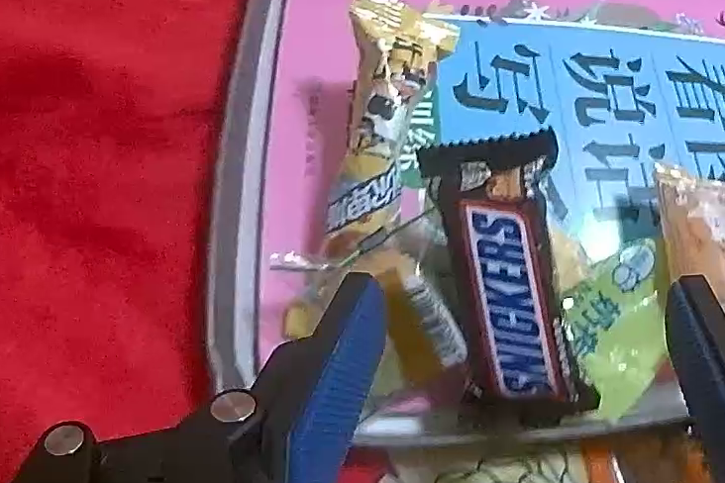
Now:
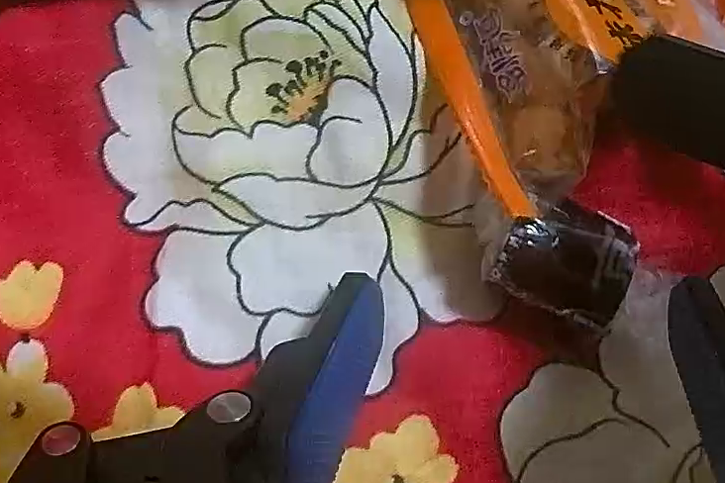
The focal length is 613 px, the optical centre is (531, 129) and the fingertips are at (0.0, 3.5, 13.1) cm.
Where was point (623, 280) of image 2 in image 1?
out of view
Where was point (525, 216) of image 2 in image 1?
out of view
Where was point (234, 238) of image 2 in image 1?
out of view
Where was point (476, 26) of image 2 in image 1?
out of view
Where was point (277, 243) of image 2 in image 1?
out of view
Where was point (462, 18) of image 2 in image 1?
[623, 476]
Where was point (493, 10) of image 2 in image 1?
[646, 474]
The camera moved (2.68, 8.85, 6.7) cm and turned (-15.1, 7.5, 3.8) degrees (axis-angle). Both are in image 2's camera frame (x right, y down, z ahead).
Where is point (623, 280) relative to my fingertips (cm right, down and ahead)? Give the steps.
Same point in image 1: out of view, so can't triangulate
Estimated depth ≈ 12.2 cm
Right of the camera = (x - centre x) * depth / focal length = (623 - 531) * 12.2 / 613 = 1.8 cm
Down from the camera = (y - centre y) * depth / focal length = (280 - 129) * 12.2 / 613 = 3.0 cm
Offset = (right, down, depth) - fingertips = (1.8, 3.0, 12.2) - (0.0, 3.5, 13.1) = (1.8, -0.5, -0.9) cm
Is that point where the fingertips would close? yes
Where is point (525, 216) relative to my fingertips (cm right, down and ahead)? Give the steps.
Same point in image 1: out of view, so can't triangulate
Estimated depth ≈ 11.8 cm
Right of the camera = (x - centre x) * depth / focal length = (525 - 531) * 11.8 / 613 = -0.1 cm
Down from the camera = (y - centre y) * depth / focal length = (216 - 129) * 11.8 / 613 = 1.7 cm
Offset = (right, down, depth) - fingertips = (-0.1, 1.7, 11.8) - (0.0, 3.5, 13.1) = (-0.1, -1.8, -1.3) cm
Is that point where the fingertips would close? no
